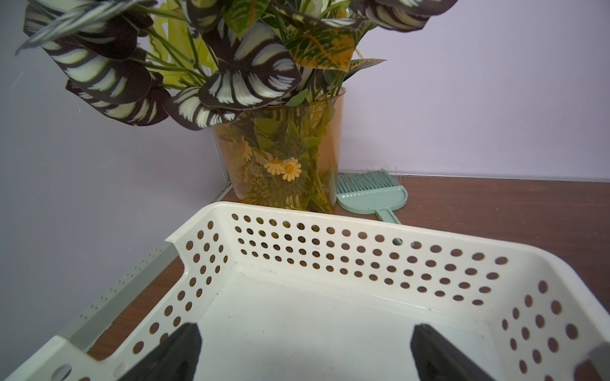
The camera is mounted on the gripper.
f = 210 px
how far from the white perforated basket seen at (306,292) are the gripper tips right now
The gap between the jaw tips and the white perforated basket seen at (306,292) is about 0.143 m.
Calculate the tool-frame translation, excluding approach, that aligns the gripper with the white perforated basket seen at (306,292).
The sideways and vertical offset from the gripper's axis to the white perforated basket seen at (306,292) is 0.001 m right and 0.097 m down.
